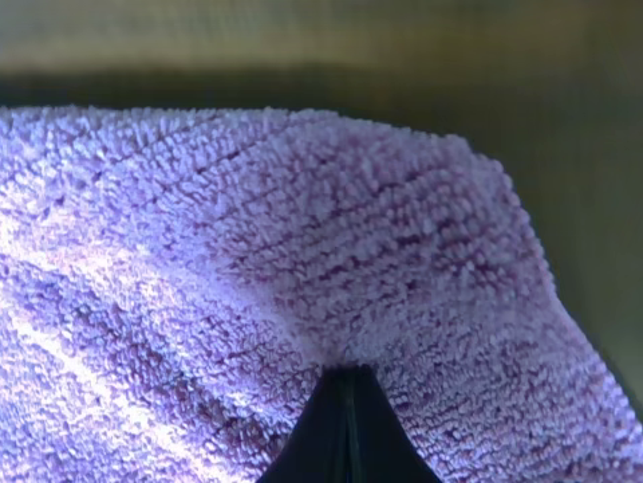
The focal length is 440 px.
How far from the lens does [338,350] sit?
0.308 feet

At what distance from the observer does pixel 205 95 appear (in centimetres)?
9.1

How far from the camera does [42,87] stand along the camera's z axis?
0.099 m

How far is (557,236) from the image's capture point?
0.081m

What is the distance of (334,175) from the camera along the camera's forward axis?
0.083 meters

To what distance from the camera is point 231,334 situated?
0.327 feet

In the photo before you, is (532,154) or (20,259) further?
(20,259)

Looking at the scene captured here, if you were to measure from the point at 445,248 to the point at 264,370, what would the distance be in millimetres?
50

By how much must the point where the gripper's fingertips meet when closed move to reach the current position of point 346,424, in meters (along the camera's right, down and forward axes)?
(0.000, -0.004, -0.022)

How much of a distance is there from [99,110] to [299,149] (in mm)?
44

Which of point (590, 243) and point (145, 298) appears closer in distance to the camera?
point (590, 243)

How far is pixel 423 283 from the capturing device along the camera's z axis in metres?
0.086

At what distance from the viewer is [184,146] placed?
8.6cm

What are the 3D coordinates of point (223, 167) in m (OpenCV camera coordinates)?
(-0.019, -0.015, 0.086)

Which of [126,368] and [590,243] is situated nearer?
[590,243]

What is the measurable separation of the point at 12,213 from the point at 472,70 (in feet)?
0.337

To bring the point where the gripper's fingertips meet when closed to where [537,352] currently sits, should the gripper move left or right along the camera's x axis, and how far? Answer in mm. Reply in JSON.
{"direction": "right", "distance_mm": 39}

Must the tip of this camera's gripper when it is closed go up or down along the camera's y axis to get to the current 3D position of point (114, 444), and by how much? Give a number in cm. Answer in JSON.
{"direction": "down", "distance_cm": 1.9}

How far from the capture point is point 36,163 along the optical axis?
0.310 ft

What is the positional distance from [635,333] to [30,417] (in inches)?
5.78

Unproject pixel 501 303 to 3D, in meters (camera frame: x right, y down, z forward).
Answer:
(0.035, 0.012, 0.083)

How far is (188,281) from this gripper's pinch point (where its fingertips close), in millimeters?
42

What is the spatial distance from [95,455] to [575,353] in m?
0.120

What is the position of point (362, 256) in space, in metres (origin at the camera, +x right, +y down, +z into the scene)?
(0.008, 0.003, 0.087)

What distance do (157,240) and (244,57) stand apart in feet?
0.139
